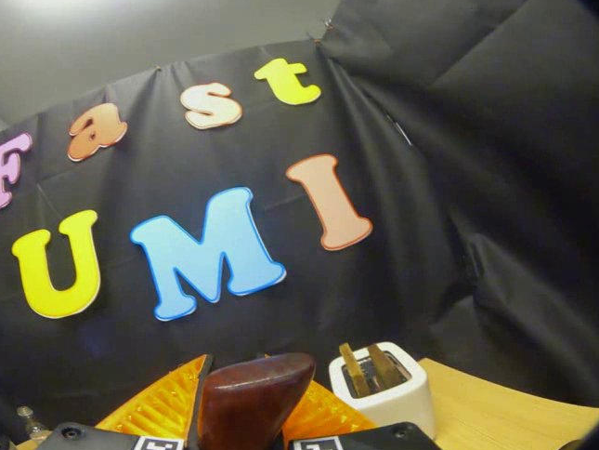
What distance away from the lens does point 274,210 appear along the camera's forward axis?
77.7 centimetres

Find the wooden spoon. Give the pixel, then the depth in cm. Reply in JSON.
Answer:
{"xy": [249, 420], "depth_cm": 6.4}

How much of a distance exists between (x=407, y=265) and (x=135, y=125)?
943mm

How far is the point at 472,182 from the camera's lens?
0.716 metres

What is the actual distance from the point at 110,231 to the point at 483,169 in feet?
3.251

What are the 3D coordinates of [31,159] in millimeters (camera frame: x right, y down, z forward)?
(-865, -263, 661)

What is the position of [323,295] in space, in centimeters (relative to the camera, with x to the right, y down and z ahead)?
(6.5, 19.7, 72.8)

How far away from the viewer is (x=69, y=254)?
0.609 m

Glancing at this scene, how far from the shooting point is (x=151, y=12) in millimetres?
988

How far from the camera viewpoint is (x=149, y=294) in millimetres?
635

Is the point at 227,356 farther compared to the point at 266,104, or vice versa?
the point at 266,104

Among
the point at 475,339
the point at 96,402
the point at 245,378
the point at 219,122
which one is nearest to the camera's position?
the point at 245,378

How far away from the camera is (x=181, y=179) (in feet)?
2.470

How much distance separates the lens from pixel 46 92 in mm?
1218

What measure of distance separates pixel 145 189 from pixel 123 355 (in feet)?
1.660

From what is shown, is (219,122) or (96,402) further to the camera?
(219,122)

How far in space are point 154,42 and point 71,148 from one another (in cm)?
97.6

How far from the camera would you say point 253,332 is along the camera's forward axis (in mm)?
661
